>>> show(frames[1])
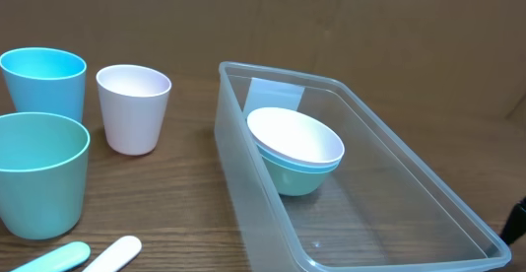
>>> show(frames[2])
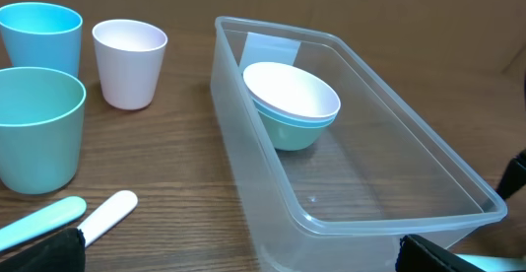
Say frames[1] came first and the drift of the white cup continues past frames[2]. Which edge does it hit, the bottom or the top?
the top
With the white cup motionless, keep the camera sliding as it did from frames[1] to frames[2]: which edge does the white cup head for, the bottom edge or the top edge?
the top edge
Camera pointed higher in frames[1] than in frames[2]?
yes
